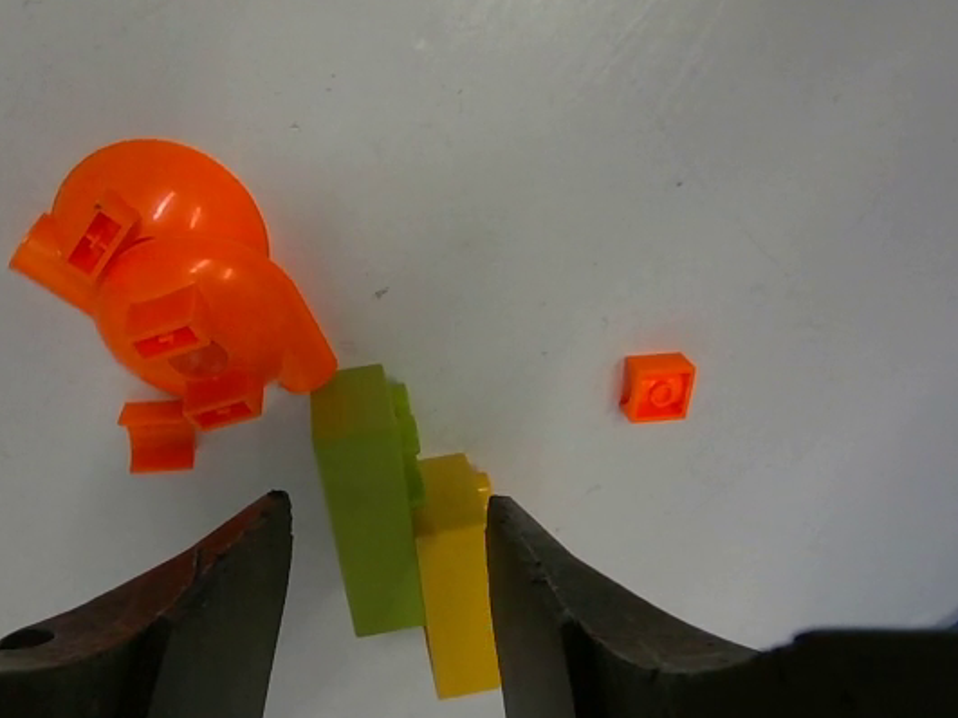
1. Compare the tiny orange-red square plate at (659, 386) and the yellow-orange brick at (455, 589): which one is closer to the gripper's fingertips?
the yellow-orange brick
2. The olive-green plastic brick at (370, 506) is where the tiny orange-red square plate at (659, 386) has to end up. Which way does it move, left or right?
left
3. To get to the olive-green plastic brick at (370, 506), does the tiny orange-red square plate at (659, 386) need to travel up or down in the frame?
down
